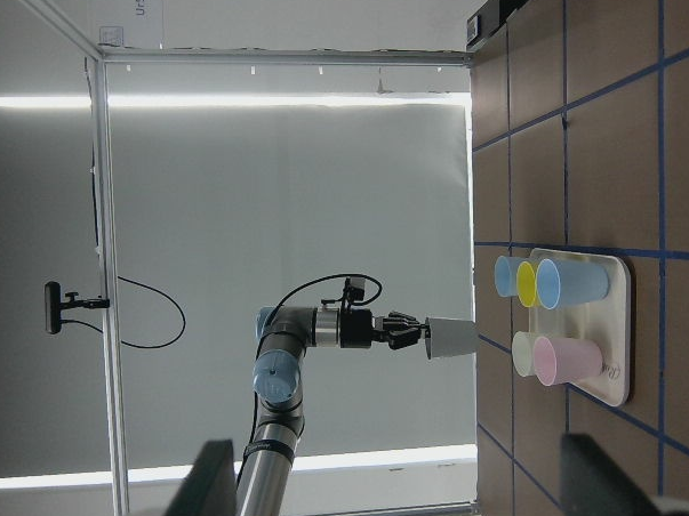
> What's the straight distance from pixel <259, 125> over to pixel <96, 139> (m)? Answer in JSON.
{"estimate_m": 1.27}
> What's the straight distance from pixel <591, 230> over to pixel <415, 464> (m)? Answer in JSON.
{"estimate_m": 2.06}
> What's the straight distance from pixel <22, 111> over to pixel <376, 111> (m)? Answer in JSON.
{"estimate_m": 1.58}
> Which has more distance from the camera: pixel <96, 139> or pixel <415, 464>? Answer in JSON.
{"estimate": "pixel <415, 464>"}
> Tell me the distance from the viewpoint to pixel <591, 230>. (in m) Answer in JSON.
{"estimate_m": 0.83}
